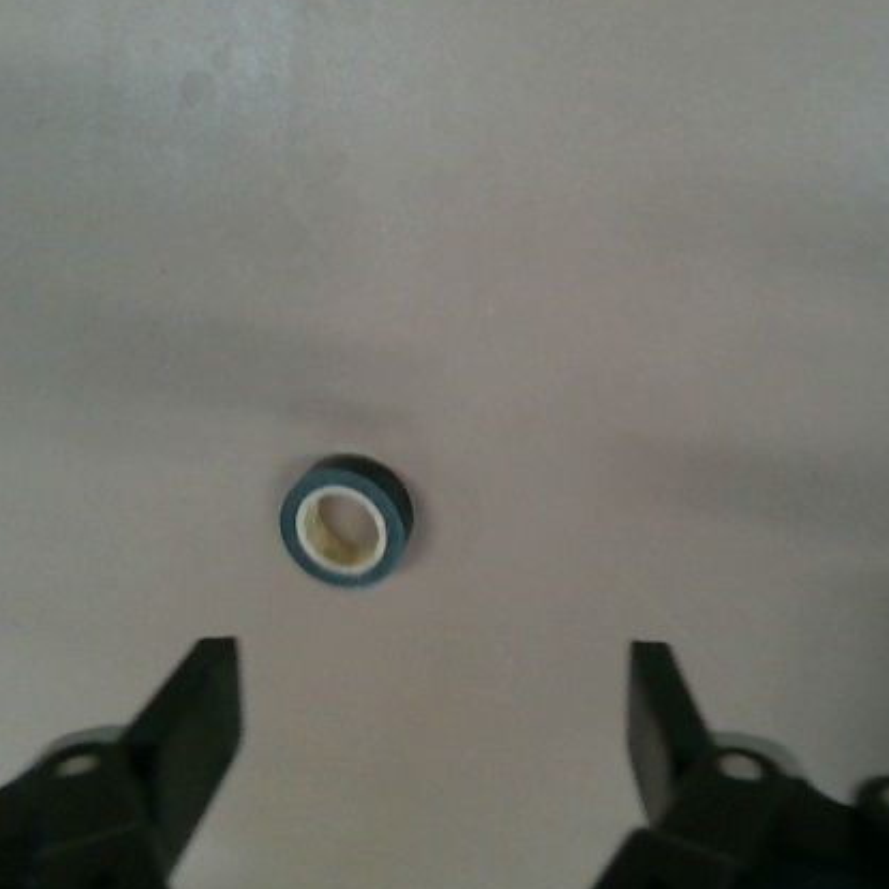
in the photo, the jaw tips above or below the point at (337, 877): Above
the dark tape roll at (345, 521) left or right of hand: Left
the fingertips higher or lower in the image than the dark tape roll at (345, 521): Lower
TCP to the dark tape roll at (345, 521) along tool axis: 7.5 inches
